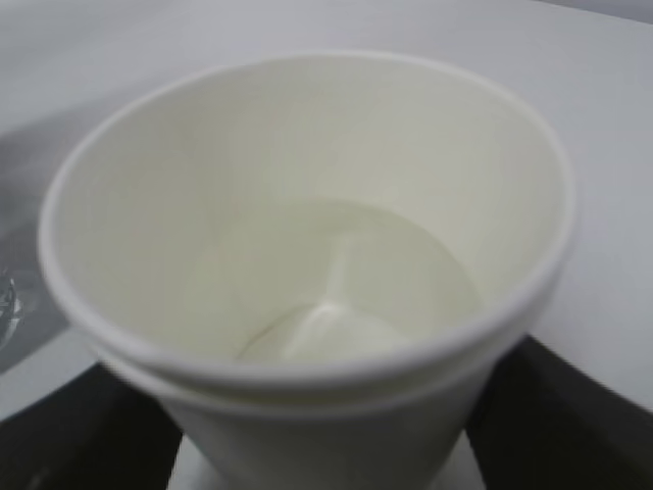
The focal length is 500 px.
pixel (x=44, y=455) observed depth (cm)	6.3
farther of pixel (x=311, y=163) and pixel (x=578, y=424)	pixel (x=311, y=163)
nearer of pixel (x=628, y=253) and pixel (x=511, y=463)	pixel (x=511, y=463)
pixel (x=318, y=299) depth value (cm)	14.4
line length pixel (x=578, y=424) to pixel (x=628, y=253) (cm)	12.2
